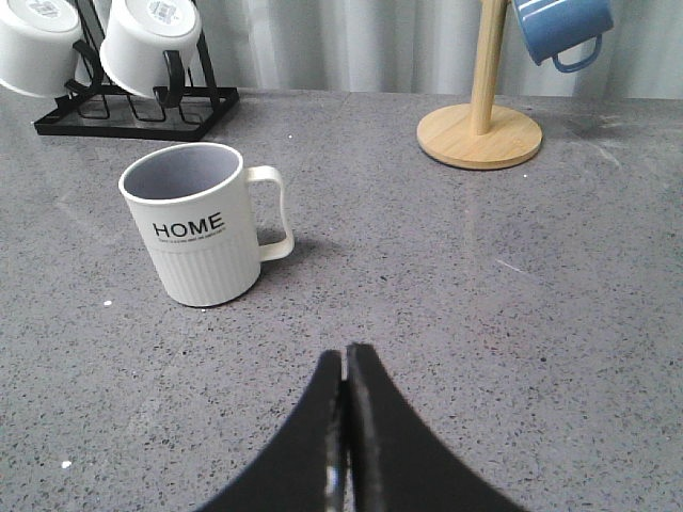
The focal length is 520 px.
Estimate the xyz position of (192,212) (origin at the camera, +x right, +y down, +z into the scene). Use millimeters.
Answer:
(-97, -20, 330)

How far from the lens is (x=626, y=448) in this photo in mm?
275

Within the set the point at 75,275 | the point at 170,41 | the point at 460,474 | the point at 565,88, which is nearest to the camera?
the point at 460,474

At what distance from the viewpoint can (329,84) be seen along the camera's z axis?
2.376ft

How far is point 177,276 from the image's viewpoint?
365 millimetres

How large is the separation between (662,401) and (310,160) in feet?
1.257

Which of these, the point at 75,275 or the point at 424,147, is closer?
the point at 75,275

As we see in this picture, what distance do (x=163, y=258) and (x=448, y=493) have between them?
32.3 centimetres

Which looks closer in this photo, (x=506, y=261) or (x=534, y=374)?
(x=534, y=374)

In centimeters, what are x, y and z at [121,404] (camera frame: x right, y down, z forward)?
(-13.8, 9.8, 32.3)

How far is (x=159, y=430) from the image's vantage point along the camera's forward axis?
30.7 centimetres

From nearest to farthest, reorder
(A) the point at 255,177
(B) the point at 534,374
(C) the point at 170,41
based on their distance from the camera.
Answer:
1. (B) the point at 534,374
2. (A) the point at 255,177
3. (C) the point at 170,41

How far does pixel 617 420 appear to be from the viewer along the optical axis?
0.945 feet

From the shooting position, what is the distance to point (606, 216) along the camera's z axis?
0.436 meters

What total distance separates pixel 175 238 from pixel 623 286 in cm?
30.8

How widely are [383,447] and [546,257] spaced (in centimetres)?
35.8

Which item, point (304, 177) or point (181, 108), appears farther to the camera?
point (181, 108)

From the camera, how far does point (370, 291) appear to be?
387 millimetres

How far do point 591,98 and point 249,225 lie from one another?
0.476 m

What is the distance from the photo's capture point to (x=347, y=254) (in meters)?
0.424

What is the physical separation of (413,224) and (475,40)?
30.8cm

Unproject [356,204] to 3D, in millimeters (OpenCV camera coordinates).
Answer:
(10, -37, 483)

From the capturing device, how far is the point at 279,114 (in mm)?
662
